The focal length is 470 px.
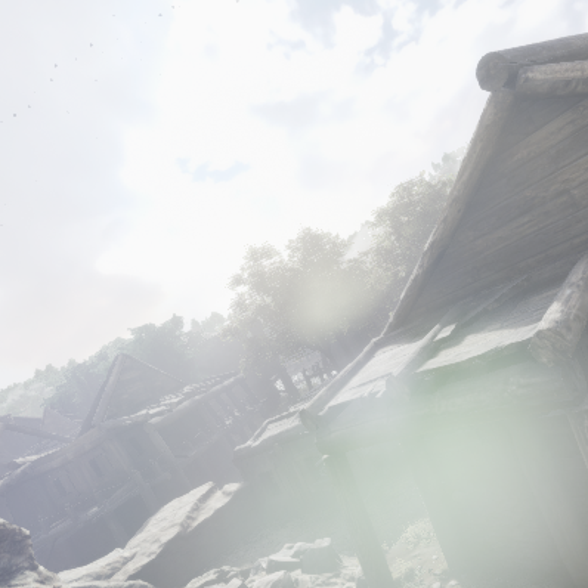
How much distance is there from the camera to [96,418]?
75.5ft

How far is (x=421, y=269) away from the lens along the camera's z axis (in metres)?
8.02

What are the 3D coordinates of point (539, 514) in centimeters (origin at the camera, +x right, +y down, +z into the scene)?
(420, 378, 729)

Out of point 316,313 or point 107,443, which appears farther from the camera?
point 316,313

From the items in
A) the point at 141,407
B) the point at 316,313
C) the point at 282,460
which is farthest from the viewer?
the point at 316,313

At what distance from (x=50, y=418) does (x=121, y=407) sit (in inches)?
1216

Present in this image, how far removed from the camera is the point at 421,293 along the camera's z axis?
8348 millimetres

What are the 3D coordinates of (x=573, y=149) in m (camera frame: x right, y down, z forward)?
(3.62, -1.83, 5.92)

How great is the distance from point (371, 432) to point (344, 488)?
1.63 metres

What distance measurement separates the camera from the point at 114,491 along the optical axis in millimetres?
22394

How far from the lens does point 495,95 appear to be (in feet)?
20.3

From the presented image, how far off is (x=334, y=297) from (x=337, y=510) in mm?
18077

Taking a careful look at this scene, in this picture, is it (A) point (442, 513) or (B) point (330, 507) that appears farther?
(B) point (330, 507)

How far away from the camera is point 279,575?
30.7 ft

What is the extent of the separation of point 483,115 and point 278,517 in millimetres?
15077

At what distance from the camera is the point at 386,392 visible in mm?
6577

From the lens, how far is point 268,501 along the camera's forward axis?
658 inches

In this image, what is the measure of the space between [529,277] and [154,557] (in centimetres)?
1323

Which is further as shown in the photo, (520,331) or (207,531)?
(207,531)

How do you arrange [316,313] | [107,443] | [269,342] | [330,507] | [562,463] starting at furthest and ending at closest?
[269,342]
[316,313]
[107,443]
[330,507]
[562,463]

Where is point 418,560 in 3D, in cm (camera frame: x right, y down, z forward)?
(275, 587, 957)

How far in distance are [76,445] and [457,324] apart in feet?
70.9

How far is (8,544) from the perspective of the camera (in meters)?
8.96
